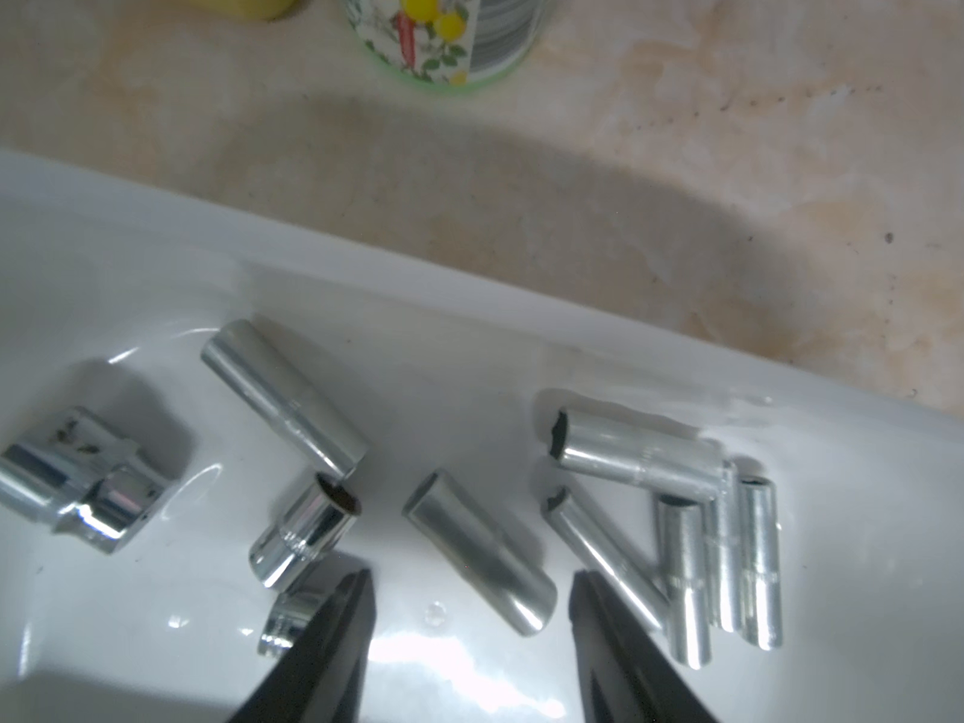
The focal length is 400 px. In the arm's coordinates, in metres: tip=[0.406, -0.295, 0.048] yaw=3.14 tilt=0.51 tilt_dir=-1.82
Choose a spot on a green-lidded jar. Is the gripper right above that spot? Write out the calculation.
Green-lidded jar: at (452, 43)
Where the gripper would land: (472, 552)
Error right in the image ≈ -0.006 m
Error up in the image ≈ 0.128 m
Image right, in the arm's axes = (cos(yaw), sin(yaw)) = (cos(3.14), sin(3.14)) = (-1.000, 0.002)
Image up, in the arm's axes = (-sin(yaw), cos(yaw)) = (-0.002, -1.000)
Move = error right · image right + error up · image up = -0.006 · (-1.000, 0.002) + 0.128 · (-0.002, -1.000) = (0.006, -0.128) m
New position = tip + move = (0.406, -0.295) + (0.006, -0.128) = (0.412, -0.423) m
Distance to move = √(0.006² + (-0.128)²) = 0.128 m
Lined up (within 0.02 m)? 0.128 ≥ 0.02, so no
